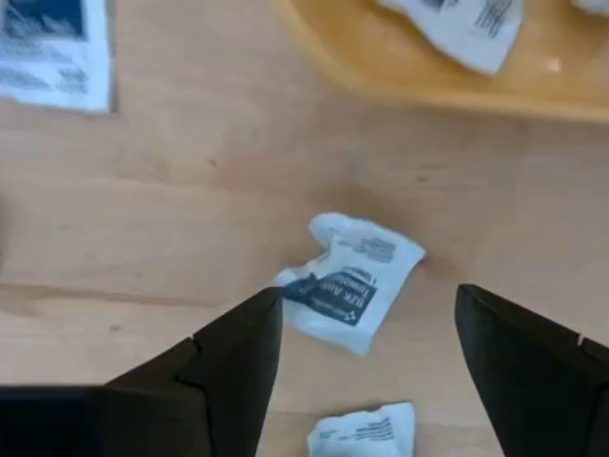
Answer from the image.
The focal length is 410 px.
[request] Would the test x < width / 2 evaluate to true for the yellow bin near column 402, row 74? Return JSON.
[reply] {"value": "no"}
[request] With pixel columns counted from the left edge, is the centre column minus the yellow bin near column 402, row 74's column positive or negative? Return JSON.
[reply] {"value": "negative"}
